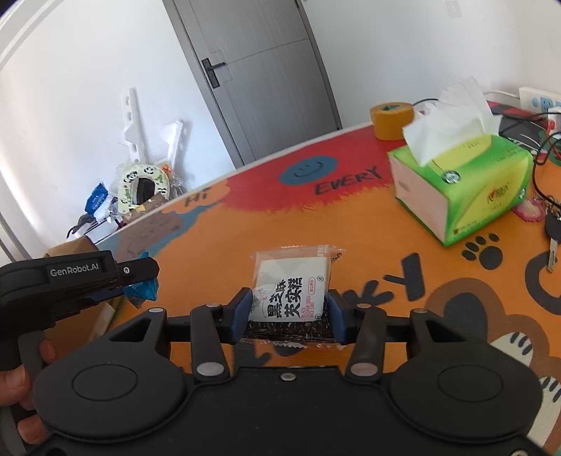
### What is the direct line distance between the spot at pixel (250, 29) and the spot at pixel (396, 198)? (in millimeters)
Roughly 1767 mm

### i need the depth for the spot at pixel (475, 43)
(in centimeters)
Roughly 41.5 cm

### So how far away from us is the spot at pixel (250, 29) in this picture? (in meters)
Roughly 1.373 m

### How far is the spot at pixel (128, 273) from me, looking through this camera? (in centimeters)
Roughly 15.9 cm

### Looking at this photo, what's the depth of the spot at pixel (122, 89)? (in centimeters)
Roughly 138.1 cm

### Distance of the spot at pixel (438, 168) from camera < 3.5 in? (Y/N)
N

